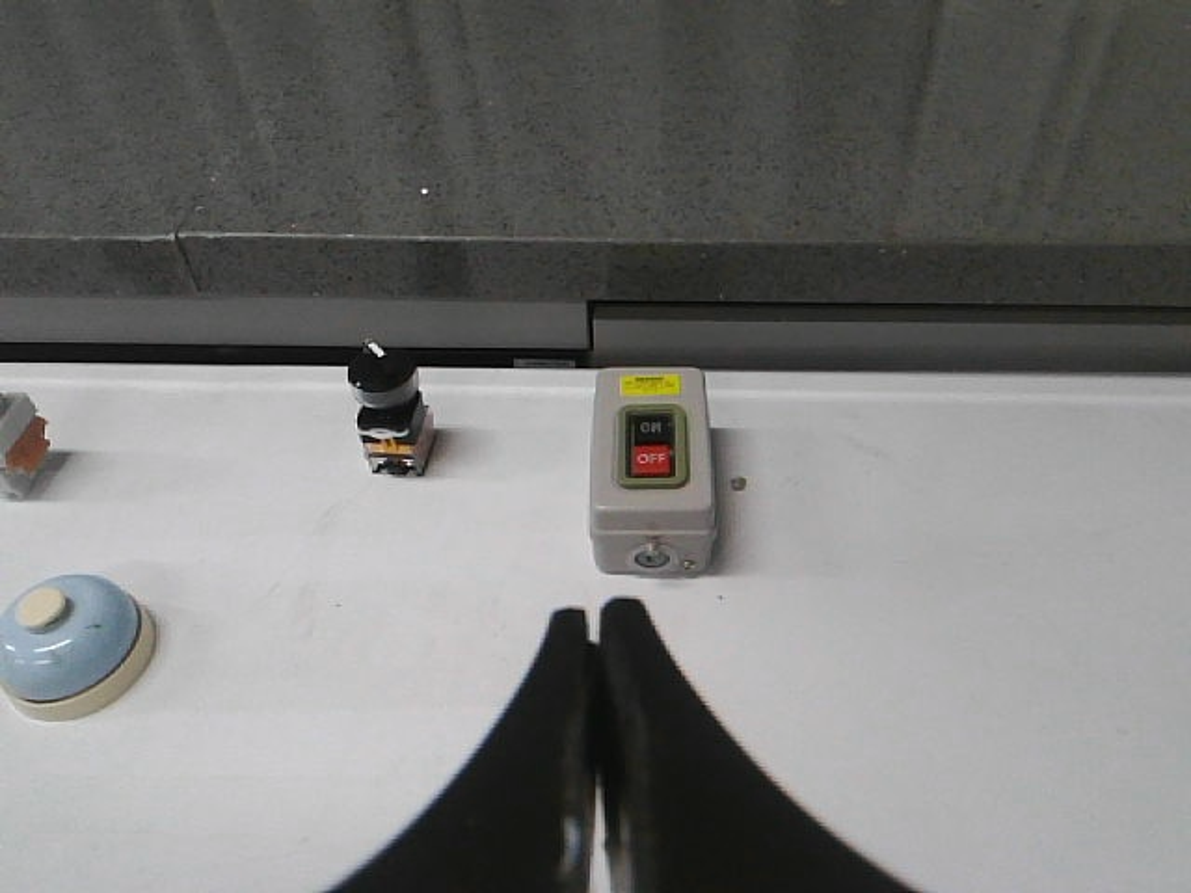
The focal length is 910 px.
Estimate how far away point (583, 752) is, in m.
0.080
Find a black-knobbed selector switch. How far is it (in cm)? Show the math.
Location: (395, 419)
Opposite edges: (358, 414), (422, 402)
Apparent size = √((422 - 358)² + (414 - 402)²) = 65 px
Physical size ≈ 3.3 cm
Depth = focal length · physical size / apparent size = 910 · 3.3 / 65 = 46.2 cm
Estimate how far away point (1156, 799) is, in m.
0.360
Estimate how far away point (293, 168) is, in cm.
55.0
